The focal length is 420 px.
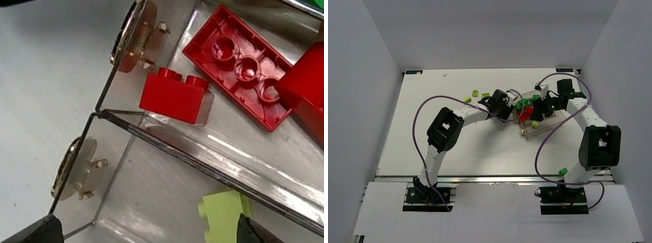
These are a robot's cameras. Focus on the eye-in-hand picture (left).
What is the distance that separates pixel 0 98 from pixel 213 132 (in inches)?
5.83

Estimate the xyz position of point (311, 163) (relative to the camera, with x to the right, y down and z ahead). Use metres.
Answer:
(0.084, 0.024, 0.232)

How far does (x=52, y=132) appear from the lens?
278 millimetres

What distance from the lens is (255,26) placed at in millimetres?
239

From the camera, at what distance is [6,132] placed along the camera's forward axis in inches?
11.31

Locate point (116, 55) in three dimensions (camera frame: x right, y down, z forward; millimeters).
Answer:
(-23, -33, 215)

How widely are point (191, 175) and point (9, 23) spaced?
0.158 metres

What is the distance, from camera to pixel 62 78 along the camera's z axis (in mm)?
276

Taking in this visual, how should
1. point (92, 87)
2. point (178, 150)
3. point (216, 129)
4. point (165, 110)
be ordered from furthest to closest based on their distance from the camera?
point (92, 87)
point (216, 129)
point (165, 110)
point (178, 150)

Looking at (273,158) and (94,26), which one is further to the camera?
(94,26)

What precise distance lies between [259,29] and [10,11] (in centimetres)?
16.3

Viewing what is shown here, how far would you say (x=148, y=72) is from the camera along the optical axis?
232mm

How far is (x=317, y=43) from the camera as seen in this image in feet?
0.688

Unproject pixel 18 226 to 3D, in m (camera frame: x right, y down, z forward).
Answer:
(-0.100, 0.073, 0.284)

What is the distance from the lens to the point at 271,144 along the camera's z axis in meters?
0.238

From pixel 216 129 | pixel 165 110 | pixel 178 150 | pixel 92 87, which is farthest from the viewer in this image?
pixel 92 87

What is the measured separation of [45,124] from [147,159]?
7.4 centimetres

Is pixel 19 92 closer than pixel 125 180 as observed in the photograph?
No

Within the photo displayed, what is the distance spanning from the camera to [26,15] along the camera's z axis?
284 millimetres

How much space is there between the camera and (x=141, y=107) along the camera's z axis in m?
0.225

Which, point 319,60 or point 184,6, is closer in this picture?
point 319,60

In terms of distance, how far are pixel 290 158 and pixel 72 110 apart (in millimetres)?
139

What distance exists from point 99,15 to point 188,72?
0.223ft
